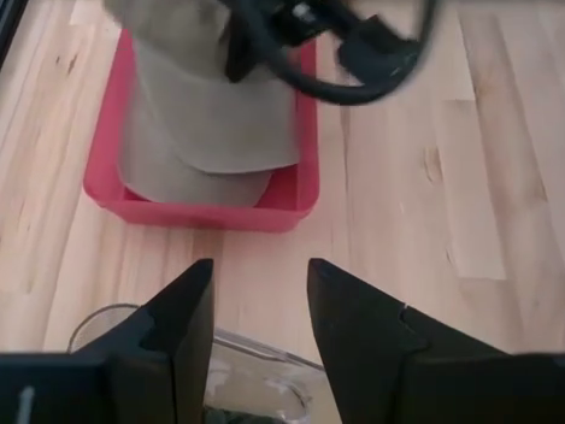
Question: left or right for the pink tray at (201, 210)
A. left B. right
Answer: A

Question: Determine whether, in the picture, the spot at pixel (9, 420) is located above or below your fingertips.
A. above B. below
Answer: B

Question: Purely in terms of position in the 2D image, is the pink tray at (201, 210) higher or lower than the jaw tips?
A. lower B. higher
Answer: B

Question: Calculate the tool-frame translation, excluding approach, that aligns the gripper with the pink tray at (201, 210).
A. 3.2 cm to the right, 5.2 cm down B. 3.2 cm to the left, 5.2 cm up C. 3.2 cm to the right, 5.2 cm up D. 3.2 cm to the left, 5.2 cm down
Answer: D

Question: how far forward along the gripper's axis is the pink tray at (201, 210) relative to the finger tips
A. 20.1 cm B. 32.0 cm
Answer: A

